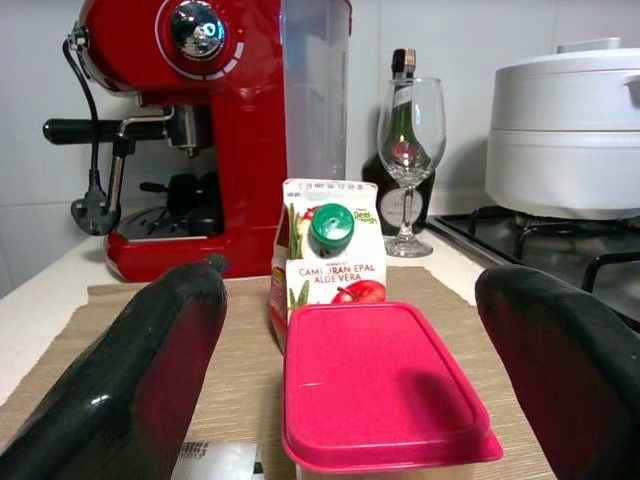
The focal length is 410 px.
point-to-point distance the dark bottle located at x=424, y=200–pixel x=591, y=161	0.190 m
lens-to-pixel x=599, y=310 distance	0.069 m
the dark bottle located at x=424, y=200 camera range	0.541 m
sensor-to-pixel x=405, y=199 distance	0.493 m
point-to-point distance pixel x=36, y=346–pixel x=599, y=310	0.334 m
